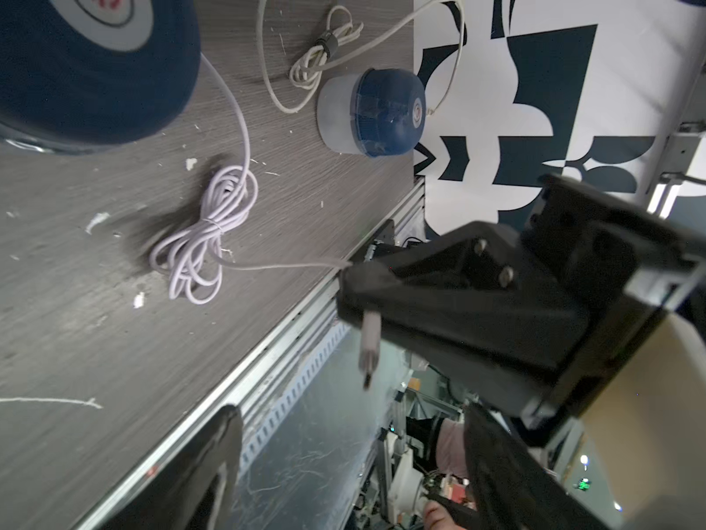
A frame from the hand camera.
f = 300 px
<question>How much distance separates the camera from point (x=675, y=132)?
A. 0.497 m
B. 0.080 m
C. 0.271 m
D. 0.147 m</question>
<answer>A. 0.497 m</answer>
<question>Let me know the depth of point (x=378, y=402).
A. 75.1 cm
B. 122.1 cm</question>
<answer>A. 75.1 cm</answer>
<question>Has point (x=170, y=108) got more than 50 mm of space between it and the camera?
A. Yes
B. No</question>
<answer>A. Yes</answer>
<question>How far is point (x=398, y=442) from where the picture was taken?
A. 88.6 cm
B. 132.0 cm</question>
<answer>A. 88.6 cm</answer>
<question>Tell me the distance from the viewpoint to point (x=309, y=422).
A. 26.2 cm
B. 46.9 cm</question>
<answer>B. 46.9 cm</answer>
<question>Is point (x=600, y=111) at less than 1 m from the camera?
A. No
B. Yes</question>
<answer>B. Yes</answer>
